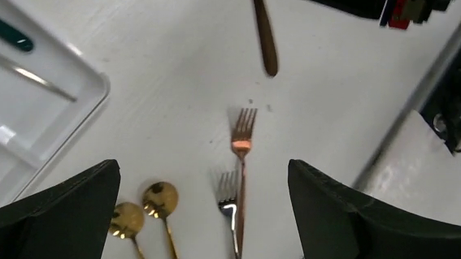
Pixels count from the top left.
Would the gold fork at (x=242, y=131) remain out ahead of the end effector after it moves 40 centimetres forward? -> nope
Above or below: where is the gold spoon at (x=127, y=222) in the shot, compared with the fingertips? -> below
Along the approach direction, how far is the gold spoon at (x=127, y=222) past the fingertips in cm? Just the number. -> 5.8
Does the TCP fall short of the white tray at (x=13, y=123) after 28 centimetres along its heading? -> nope
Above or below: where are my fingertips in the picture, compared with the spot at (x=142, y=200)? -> above
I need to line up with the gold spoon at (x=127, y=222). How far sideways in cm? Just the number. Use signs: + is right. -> -8.7
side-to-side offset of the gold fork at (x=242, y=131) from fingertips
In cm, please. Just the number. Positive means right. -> 4.2
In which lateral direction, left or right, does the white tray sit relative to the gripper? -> left
